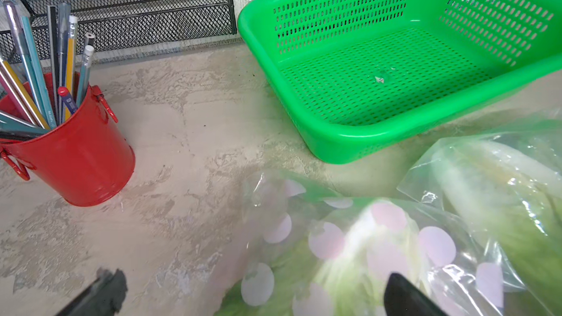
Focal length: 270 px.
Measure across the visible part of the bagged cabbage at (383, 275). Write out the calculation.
True size ≈ 23.5 cm
Edge pixels: (211, 275), (513, 275)
Apparent size = 513 − 211 = 302 px
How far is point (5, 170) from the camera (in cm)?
35.6
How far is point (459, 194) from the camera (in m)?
0.232
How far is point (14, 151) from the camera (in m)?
0.238
